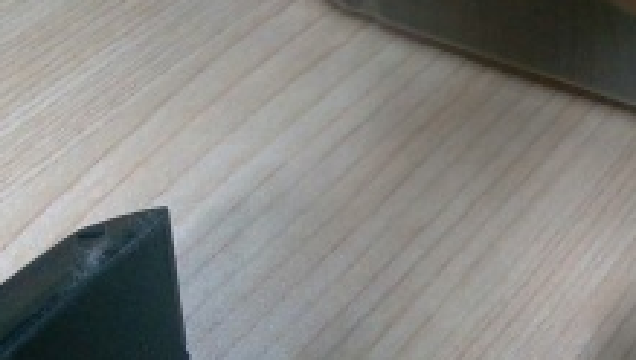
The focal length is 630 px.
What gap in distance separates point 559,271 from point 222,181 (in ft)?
0.244

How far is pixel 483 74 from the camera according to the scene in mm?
146

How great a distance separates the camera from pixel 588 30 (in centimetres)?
12.0

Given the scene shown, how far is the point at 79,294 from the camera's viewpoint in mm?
74

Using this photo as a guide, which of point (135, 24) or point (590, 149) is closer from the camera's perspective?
point (590, 149)

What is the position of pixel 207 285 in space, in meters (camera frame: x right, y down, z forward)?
(-0.022, 0.022, 0.133)

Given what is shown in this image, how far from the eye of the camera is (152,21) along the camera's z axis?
0.166m

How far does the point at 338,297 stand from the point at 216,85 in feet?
0.196

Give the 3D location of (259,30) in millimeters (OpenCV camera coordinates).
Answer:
(-13, -36, 160)

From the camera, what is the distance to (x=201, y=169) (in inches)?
5.71

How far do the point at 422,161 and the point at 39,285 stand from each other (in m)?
0.085

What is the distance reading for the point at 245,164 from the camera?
0.473 feet

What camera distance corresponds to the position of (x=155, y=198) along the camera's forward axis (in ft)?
0.471

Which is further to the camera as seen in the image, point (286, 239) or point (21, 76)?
point (21, 76)

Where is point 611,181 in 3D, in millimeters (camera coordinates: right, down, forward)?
(64, 0, 129)

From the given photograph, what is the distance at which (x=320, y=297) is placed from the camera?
0.128m

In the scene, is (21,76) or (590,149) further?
(21,76)

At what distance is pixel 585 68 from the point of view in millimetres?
129

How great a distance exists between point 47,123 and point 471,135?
0.096 metres

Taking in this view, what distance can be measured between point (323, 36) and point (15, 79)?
0.238ft
